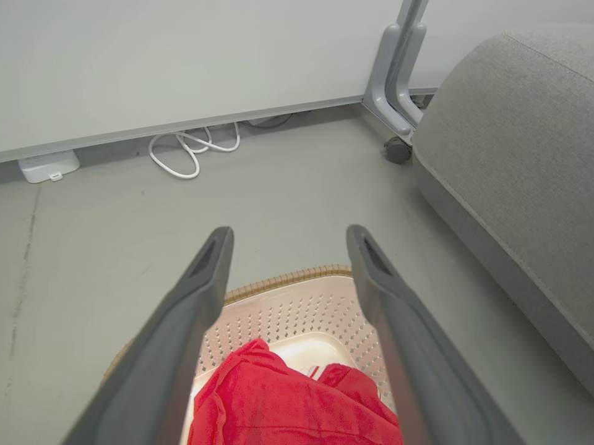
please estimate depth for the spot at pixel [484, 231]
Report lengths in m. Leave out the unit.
0.455
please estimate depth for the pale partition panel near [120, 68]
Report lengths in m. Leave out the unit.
0.474
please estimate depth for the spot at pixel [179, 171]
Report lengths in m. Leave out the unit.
0.617
